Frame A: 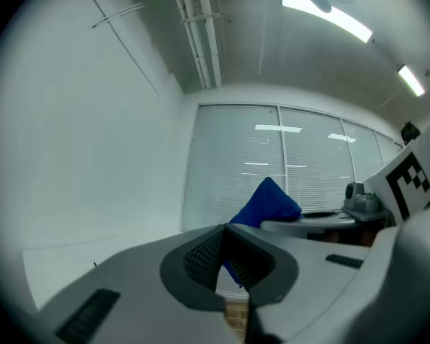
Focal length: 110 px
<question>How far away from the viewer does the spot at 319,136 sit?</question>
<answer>3.8 ft.</answer>
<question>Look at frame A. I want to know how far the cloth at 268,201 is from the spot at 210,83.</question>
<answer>6.7 ft.</answer>
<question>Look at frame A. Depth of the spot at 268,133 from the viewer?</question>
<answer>4.2 ft.</answer>
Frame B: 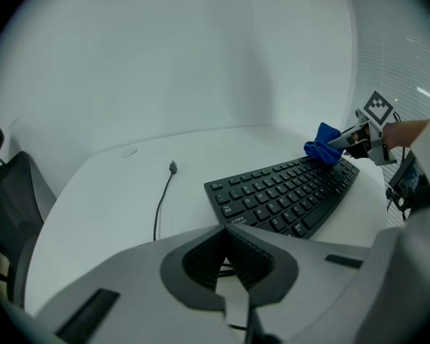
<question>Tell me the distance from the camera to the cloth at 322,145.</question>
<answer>0.6 ft.</answer>
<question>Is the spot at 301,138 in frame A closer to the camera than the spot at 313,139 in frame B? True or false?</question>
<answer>False.</answer>
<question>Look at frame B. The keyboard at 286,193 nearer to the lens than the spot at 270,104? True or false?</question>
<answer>True.</answer>
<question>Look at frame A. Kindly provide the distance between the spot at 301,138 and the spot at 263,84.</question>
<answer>3.6 ft.</answer>
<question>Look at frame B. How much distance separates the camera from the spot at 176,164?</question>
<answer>0.8 ft.</answer>
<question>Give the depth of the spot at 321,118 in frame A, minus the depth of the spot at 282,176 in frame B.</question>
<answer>3.5 ft.</answer>
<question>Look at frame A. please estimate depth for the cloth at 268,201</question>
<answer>0.4 ft.</answer>
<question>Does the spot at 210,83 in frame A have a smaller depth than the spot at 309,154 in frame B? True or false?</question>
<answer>False.</answer>
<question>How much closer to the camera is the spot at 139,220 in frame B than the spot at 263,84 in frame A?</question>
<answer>4.4 ft.</answer>
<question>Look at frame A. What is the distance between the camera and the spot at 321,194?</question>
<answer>3.3 ft.</answer>
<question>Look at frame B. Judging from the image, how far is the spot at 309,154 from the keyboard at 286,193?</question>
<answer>0.6 ft.</answer>
